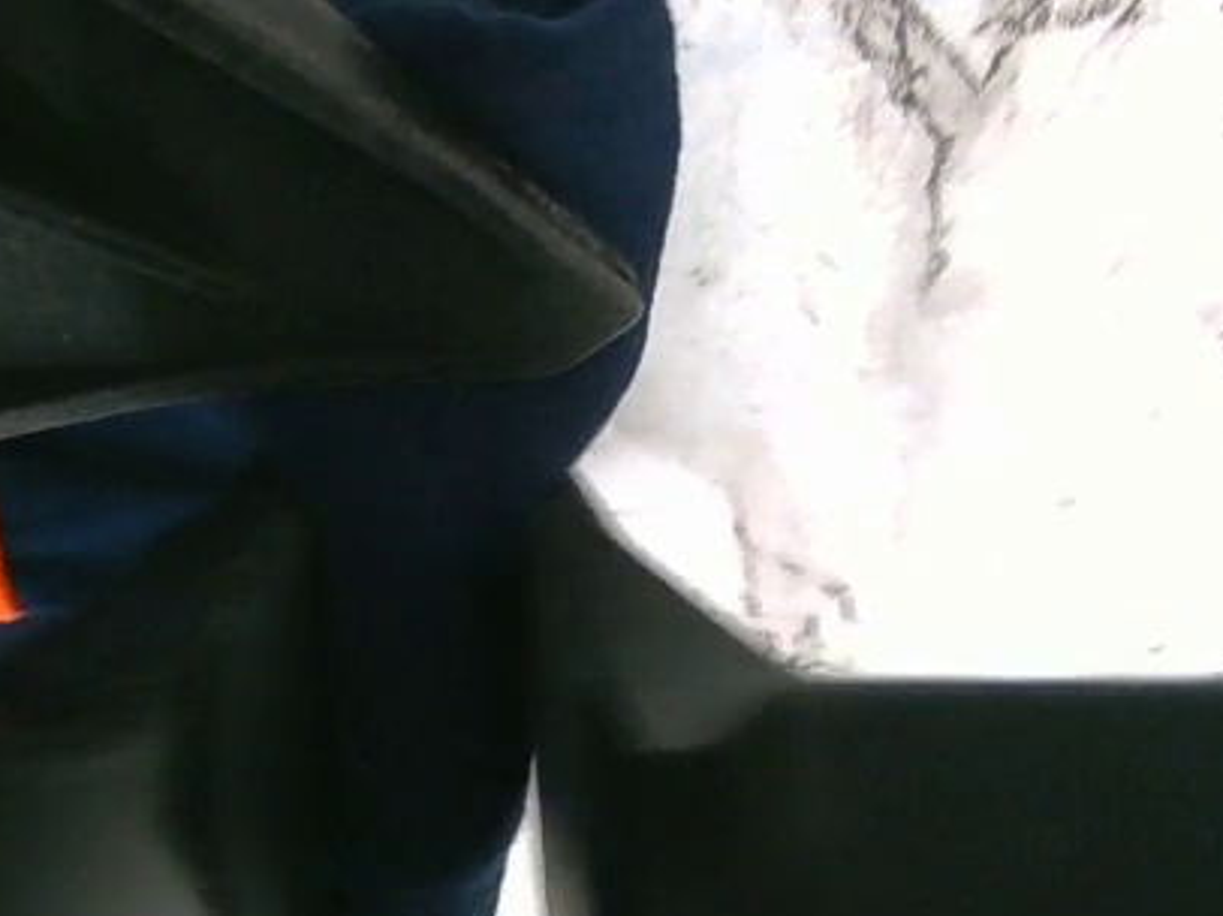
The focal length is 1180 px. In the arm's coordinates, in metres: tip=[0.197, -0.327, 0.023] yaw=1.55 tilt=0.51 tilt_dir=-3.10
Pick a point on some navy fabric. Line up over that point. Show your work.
Navy fabric: at (537, 37)
Going straight down, the gripper lands at: (430, 473)
Offset right in the image ≈ 0.013 m
Offset up in the image ≈ 0.057 m
Image right, in the arm's axes = (cos(yaw), sin(yaw)) = (cos(1.55), sin(1.55)) = (0.021, 1.000)
Image up, in the arm's axes = (-sin(yaw), cos(yaw)) = (-1.000, 0.021)
Move = offset right × image right + offset up × image up = 0.013 × (0.021, 1.000) + 0.057 × (-1.000, 0.021) = (-0.057, 0.014) m
New position = tip + move = (0.197, -0.327) + (-0.057, 0.014) = (0.140, -0.313) m
Length of the move = √((-0.057)² + 0.014²) = 0.059 m
Lined up to begin with (within 0.02 m)? 0.059 ≥ 0.02, so no
